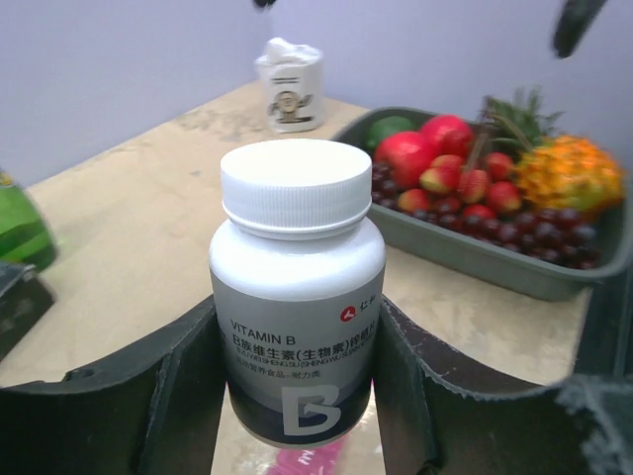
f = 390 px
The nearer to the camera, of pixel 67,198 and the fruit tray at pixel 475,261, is the fruit tray at pixel 475,261.
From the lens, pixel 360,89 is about 78.0 centimeters away.
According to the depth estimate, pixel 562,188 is 41.2 centimeters from the camera.
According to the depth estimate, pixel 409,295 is 40.3 centimeters from the camera.
